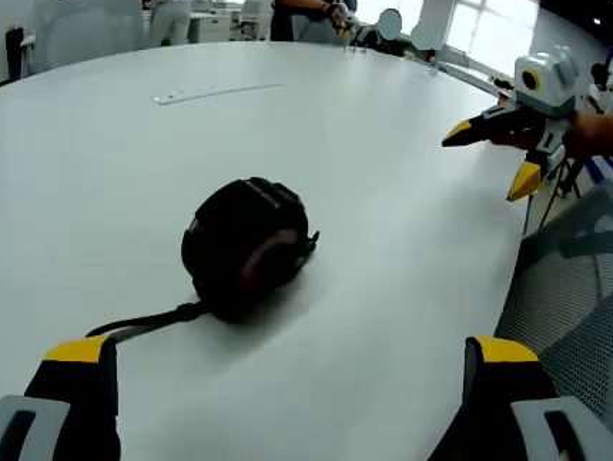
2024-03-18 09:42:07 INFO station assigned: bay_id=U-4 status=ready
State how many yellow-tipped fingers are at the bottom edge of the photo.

There are two yellow-tipped fingers at the bottom edge.

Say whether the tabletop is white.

Yes, the tabletop is white.

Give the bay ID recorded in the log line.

The bay ID is U-4.

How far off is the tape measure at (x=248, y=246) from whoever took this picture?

17.1 cm

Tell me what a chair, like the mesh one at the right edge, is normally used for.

It is normally used for sitting on.

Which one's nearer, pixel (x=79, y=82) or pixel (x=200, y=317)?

pixel (x=200, y=317)

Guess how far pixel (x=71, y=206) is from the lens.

24.3 cm

